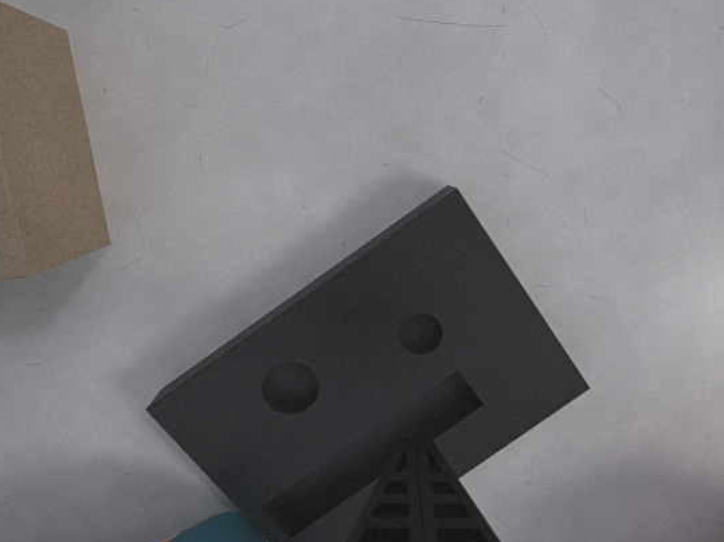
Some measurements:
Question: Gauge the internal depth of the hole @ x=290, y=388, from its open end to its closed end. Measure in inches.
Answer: 0.3

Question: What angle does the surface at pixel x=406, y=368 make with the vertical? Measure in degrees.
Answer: 90

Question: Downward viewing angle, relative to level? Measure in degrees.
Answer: 76

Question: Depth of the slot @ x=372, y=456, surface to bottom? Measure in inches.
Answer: 0.4

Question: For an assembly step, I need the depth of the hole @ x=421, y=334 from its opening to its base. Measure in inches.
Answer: 0.2

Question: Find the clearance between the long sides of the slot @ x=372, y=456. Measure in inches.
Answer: 0.7

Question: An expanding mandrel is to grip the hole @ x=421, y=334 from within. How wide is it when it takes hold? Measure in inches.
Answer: 0.6

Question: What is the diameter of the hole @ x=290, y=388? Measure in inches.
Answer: 0.8

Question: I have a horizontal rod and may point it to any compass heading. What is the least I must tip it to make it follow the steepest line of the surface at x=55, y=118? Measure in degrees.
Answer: 90

